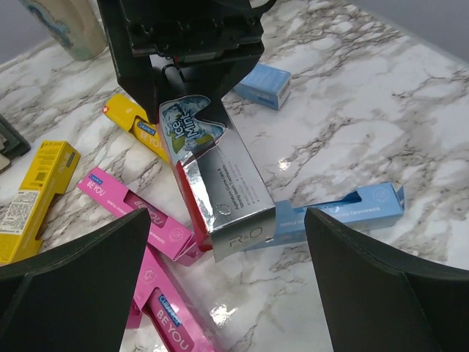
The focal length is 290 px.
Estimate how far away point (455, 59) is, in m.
0.36
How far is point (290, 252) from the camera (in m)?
0.29
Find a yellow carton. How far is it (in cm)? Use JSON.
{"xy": [51, 170], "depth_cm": 35.6}
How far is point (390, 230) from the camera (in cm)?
27.9
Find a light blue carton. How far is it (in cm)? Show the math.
Location: (266, 87)
Edges: (257, 102), (270, 66)
Span in pixels = √((270 - 257)² + (102 - 66)²) = 38 px
Physical span ≈ 4.7 cm
Depth = focal length × physical span / span in pixels = 290 × 4.7 / 38 = 35.9 cm
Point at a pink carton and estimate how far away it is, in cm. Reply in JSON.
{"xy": [170, 237], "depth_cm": 27.8}
